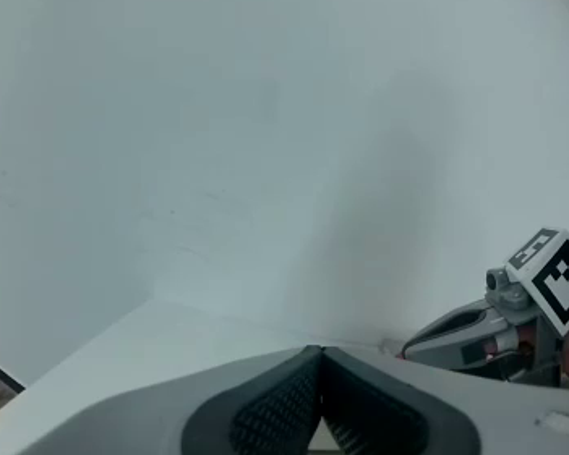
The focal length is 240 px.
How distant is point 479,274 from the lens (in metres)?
0.584

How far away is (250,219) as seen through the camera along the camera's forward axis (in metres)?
0.583

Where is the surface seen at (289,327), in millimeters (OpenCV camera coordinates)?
(9, 264, 613)

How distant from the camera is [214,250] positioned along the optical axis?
59.3 cm

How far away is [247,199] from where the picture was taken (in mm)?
578

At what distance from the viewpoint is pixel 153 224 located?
0.588 m

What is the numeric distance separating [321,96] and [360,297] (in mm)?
516

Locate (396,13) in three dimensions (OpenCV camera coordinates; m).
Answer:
(0.293, -0.606, 0.512)

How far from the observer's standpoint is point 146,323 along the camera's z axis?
19.51 inches

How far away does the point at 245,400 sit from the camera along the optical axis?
0.201 feet

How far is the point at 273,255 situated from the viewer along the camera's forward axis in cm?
59.1

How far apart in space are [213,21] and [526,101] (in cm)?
97.6

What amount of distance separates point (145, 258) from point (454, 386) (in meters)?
0.681

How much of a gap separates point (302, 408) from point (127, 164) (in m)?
0.677

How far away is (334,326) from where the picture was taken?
0.609m

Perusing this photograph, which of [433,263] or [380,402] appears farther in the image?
[433,263]

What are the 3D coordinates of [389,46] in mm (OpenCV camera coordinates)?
(265, -487, 525)

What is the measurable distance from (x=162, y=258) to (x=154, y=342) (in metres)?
0.221

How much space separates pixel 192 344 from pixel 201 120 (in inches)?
19.86

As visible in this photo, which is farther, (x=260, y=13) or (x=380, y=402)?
(x=260, y=13)
